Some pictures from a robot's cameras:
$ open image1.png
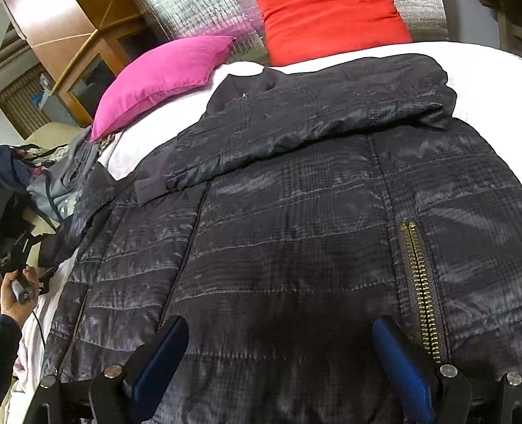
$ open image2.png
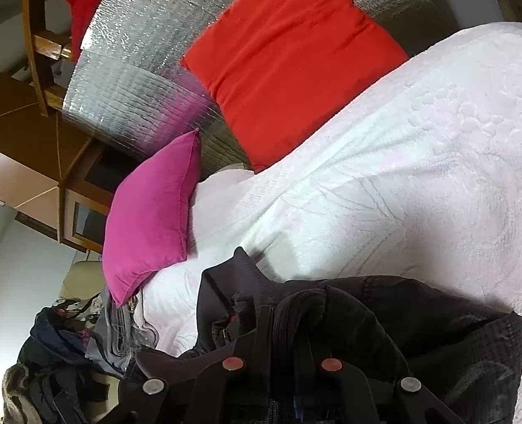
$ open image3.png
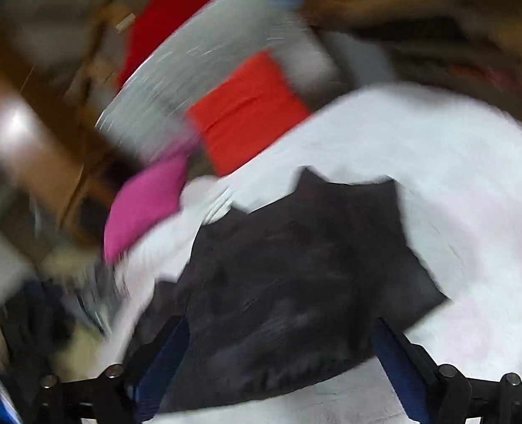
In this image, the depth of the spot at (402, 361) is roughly 7 cm.
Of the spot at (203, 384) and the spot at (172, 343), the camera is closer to the spot at (172, 343).
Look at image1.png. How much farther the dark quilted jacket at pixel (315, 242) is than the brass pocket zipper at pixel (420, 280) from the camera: 5 cm.
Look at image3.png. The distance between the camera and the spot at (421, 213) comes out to 27 cm.
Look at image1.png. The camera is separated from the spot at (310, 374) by 10 cm.
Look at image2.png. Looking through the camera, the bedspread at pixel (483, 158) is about 16 cm away.
